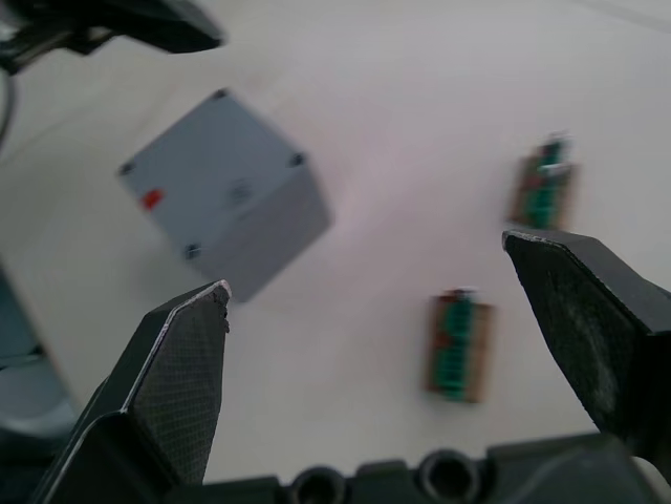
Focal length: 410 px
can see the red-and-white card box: False
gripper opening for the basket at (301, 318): No basket visible
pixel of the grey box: (225, 190)
